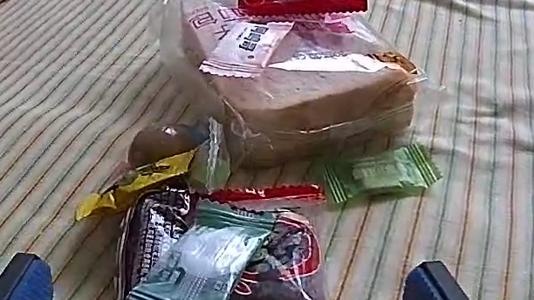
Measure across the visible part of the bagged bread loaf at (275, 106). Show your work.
Physical size ~ 6.3 cm
Endpoints: (260, 165), (299, 19)
Size in pixels = sqrt((299 - 260)**2 + (165 - 19)**2) = 151 px
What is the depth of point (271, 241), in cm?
15.3
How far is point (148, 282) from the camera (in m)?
0.14
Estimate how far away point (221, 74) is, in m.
0.18
